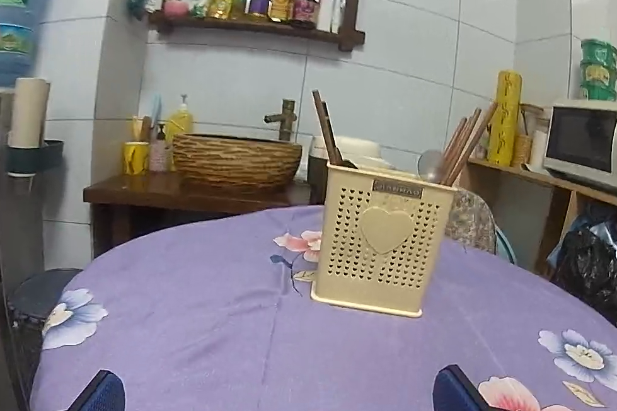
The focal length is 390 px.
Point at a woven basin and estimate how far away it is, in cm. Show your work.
Position in the image: (205, 157)
Edges: (234, 186), (238, 137)
Apparent size = sqrt((238 - 234)^2 + (186 - 137)^2) = 49 px
Real size ≈ 12.8 cm
Distance from the camera = focal length * real size / apparent size = 390 * 12.8 / 49 = 101.9 cm
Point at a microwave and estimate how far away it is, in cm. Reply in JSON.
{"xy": [600, 144], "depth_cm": 77.1}
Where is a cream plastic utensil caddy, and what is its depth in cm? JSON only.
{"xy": [384, 220], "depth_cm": 39.2}
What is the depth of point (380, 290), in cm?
42.3
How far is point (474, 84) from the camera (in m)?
1.31
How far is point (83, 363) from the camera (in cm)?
27.1
